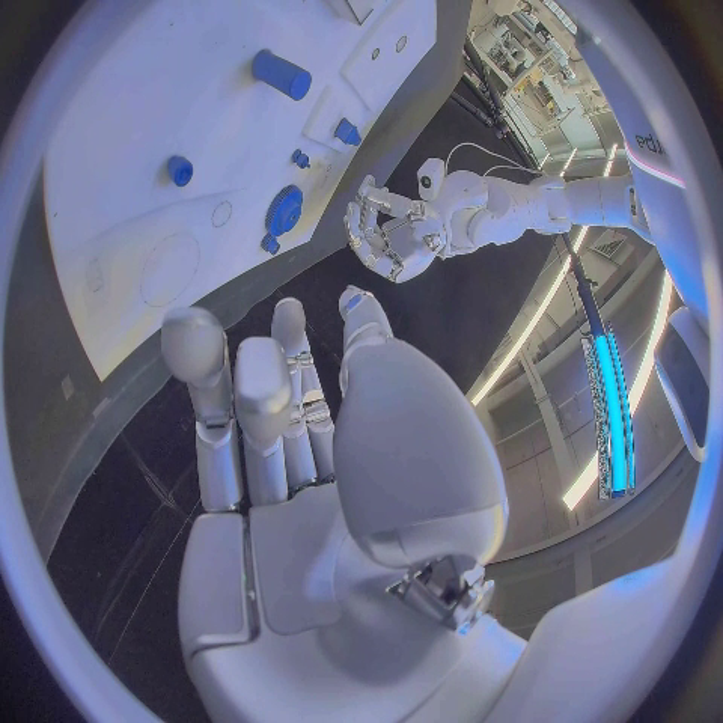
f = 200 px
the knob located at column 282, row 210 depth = 0.22 meters
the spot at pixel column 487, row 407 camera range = 3.01 meters
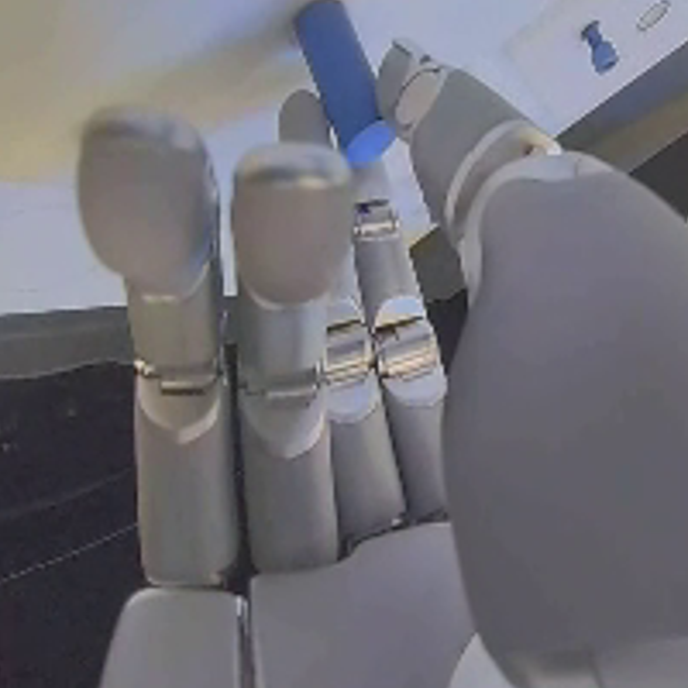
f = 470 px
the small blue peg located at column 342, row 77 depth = 0.12 meters
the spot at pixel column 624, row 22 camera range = 0.19 meters
